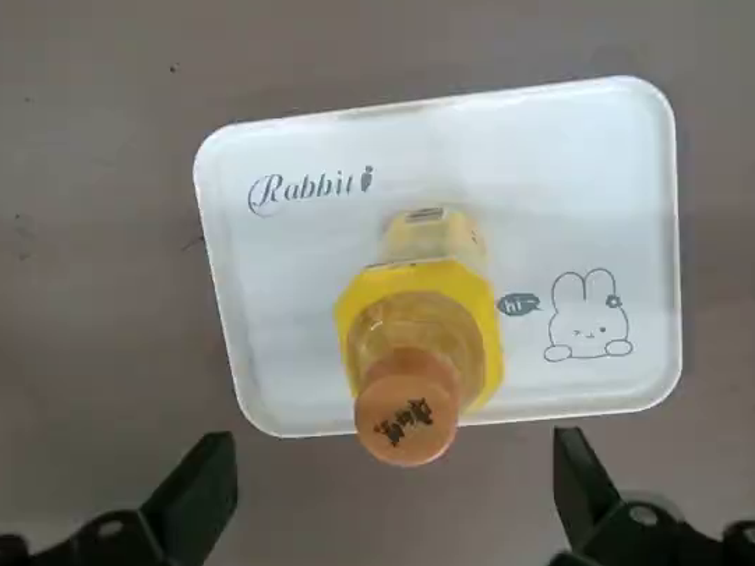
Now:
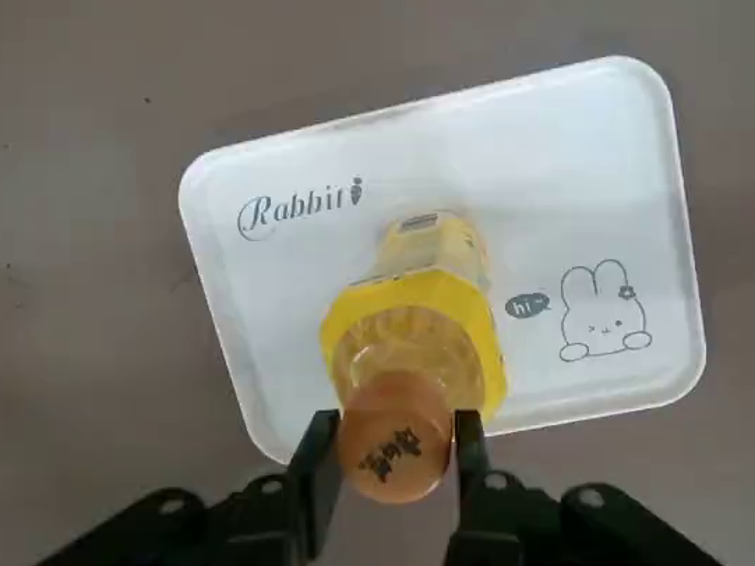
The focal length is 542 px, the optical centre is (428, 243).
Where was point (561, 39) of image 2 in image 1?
[577, 54]
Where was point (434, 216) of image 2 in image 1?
[440, 211]
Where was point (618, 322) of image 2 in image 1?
[603, 329]
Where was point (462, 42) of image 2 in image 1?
[482, 47]
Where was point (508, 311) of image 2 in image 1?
[500, 308]
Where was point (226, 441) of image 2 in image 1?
[215, 408]
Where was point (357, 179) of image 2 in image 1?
[369, 167]
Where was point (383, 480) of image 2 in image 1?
[395, 444]
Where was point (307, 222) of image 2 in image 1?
[316, 204]
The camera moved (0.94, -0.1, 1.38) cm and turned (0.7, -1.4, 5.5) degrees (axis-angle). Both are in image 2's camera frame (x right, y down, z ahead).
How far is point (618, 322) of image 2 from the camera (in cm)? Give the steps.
In image 1: (603, 329)
Lens distortion: small
Corrected for the turn = (603, 329) rotated by (-0.7, 1.4, -5.5) degrees = (626, 319)
Shift in x = 626 − 618 = 8 px, too small to triangulate
Estimated depth ≈ 34.7 cm
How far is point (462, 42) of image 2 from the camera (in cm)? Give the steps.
In image 1: (482, 47)
Lens distortion: small
Corrected for the turn = (482, 47) rotated by (-0.7, 1.4, -5.5) degrees = (476, 49)
Shift in x = 476 − 462 = 14 px
Pixels from centre = 476 − 428 = 48 px
Depth = (focal length × move right − pixels from centre × move ahead) ÷ shift = (542 × 0.94 − 48 × 1.38) ÷ 14 = (509.48 − 66.24) ÷ 14 = 443.24 ÷ 14 = 31.7 cm
